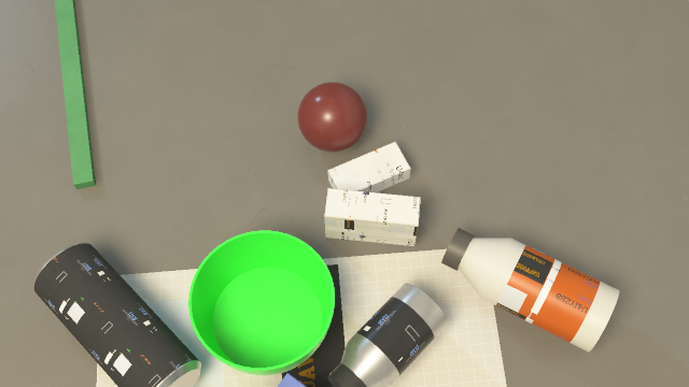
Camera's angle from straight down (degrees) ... 25
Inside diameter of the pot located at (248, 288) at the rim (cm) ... 9.9
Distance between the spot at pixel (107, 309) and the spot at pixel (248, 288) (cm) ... 10.9
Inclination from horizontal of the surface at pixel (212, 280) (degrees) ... 79
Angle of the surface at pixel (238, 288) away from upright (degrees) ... 90
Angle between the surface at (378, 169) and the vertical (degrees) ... 90
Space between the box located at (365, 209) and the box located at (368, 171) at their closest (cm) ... 0.4
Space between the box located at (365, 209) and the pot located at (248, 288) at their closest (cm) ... 3.0
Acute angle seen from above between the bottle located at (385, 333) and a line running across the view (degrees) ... 46
